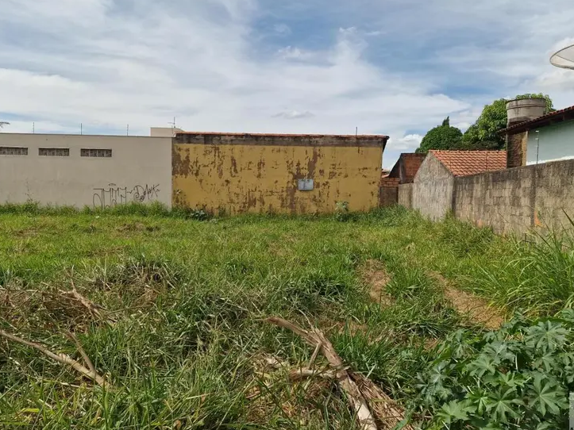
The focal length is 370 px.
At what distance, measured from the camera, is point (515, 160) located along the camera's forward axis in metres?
10.2

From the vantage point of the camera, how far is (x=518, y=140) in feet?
33.0

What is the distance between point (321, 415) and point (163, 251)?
3936 millimetres

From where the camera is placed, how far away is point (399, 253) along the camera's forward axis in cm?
582

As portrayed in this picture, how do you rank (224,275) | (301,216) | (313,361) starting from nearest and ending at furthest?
(313,361) → (224,275) → (301,216)

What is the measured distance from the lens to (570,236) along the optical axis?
4.08 m

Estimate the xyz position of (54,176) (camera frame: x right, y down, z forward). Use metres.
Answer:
(-7.61, -1.27, 12.52)

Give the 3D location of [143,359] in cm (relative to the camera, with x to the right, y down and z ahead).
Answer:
(-90, 91, 241)

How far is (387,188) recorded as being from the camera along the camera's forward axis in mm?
12941

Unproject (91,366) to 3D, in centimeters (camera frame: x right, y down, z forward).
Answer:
(-111, 87, 221)

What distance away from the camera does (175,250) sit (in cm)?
582

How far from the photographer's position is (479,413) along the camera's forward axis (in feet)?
4.61

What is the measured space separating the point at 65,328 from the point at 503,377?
279 centimetres

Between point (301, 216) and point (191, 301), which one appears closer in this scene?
point (191, 301)

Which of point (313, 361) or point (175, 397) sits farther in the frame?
point (313, 361)

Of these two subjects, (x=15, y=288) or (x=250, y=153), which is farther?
(x=250, y=153)

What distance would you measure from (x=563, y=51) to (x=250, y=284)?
635 cm

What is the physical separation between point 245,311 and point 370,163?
1018 centimetres

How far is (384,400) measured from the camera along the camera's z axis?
2.10 metres

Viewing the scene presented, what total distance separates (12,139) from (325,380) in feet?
46.7

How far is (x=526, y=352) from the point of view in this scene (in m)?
1.58

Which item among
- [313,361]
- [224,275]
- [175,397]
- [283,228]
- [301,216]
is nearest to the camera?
[175,397]

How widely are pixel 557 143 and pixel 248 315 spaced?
9.01m
